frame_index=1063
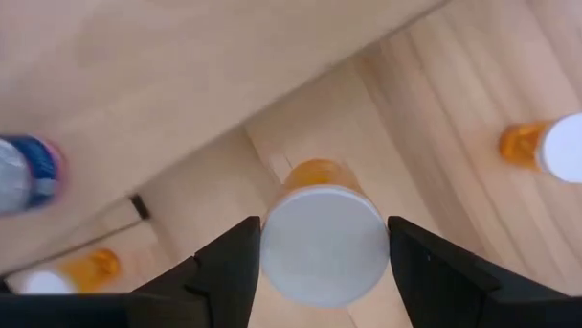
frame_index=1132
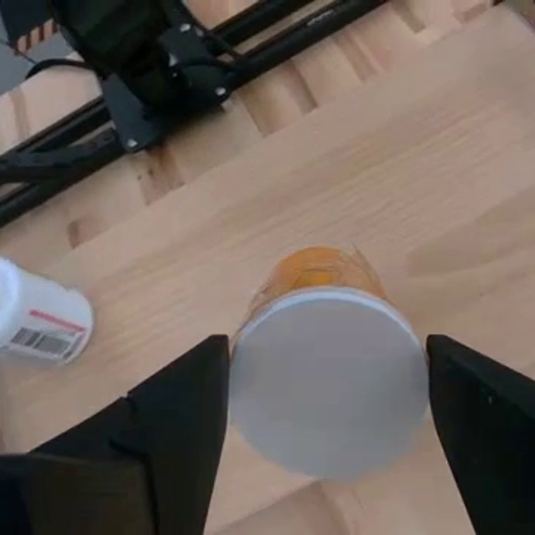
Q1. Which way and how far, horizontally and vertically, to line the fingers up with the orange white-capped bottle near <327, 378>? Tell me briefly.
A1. 0.1 cm to the left and 0.6 cm down, roughly.

